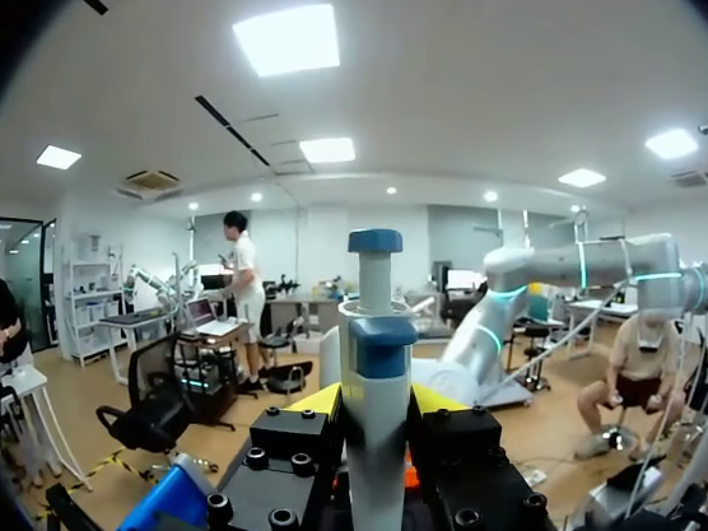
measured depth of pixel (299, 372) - 1.783m.
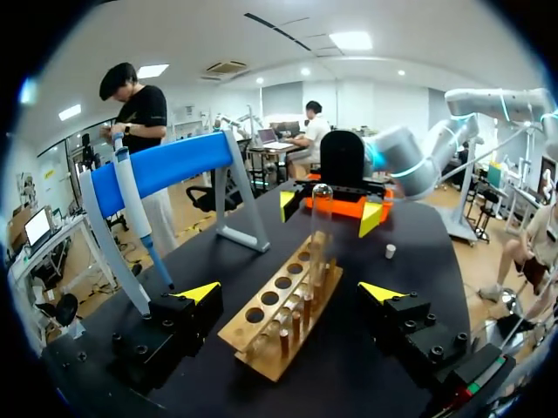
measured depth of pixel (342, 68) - 3.154m.
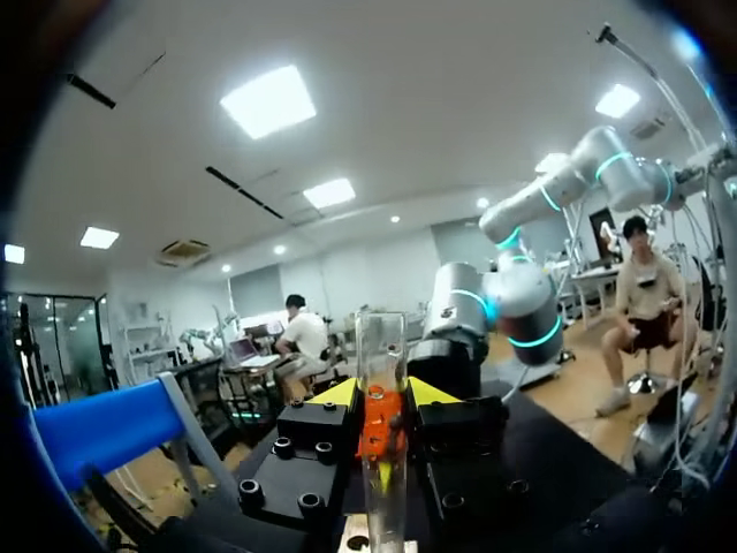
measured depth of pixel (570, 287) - 3.246m.
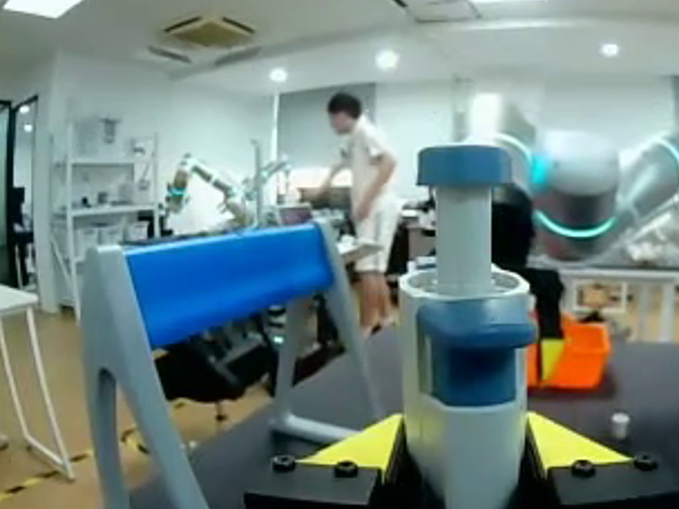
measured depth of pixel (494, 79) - 5.179m.
